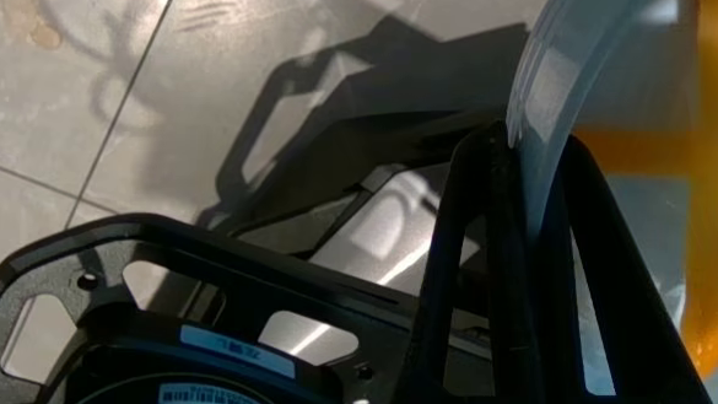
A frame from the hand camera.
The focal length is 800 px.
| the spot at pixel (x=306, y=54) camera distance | 76.5 cm. |
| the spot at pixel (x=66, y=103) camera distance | 77.5 cm. |
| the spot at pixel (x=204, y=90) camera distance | 77.6 cm. |
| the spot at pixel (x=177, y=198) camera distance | 83.4 cm. |
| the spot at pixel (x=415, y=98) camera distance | 79.6 cm. |
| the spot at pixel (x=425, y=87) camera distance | 79.0 cm. |
